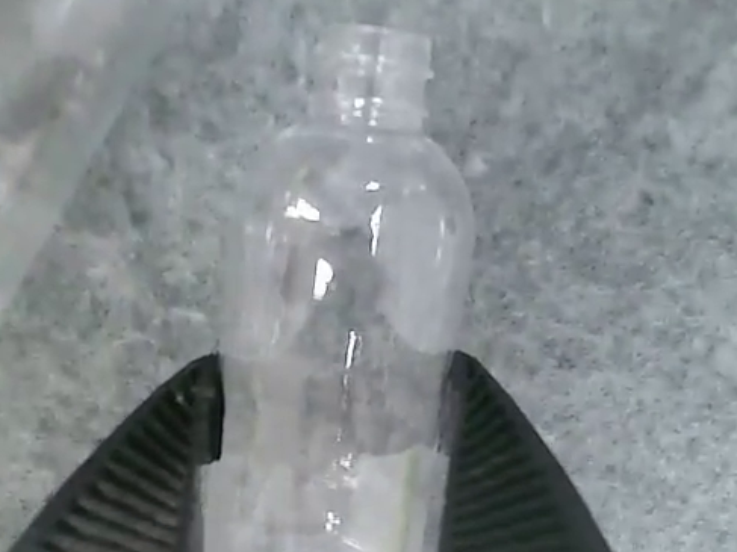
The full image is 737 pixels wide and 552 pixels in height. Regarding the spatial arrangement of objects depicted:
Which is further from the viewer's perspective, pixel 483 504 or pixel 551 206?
pixel 551 206

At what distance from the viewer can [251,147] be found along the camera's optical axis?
12.5cm

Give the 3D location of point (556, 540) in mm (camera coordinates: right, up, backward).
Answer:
(24, -34, -89)

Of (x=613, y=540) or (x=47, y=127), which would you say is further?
(x=613, y=540)

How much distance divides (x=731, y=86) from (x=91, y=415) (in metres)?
0.142

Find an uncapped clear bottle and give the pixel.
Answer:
(347, 241)

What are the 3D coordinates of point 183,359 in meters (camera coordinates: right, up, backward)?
(-0.037, -0.017, -0.136)

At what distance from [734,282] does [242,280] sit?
10.3 cm

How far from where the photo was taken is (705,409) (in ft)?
0.512

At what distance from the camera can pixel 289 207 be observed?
0.403 feet

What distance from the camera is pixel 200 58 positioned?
0.391 ft

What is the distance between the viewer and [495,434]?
4.30 inches

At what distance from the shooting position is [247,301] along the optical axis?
0.127 metres

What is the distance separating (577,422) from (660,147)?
0.062 metres

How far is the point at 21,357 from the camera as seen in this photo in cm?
13.2

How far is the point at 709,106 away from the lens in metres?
0.134
